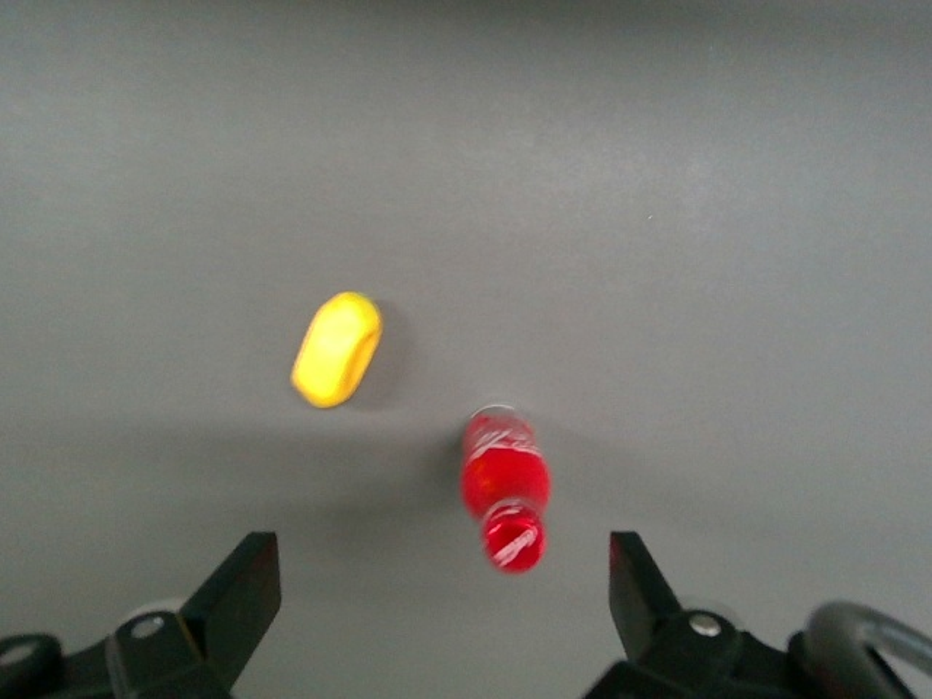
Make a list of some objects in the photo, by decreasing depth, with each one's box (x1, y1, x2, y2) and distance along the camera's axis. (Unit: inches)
yellow soap bar: [291, 291, 382, 408]; 14.4 in
red bottle: [462, 406, 550, 574]; 10.7 in

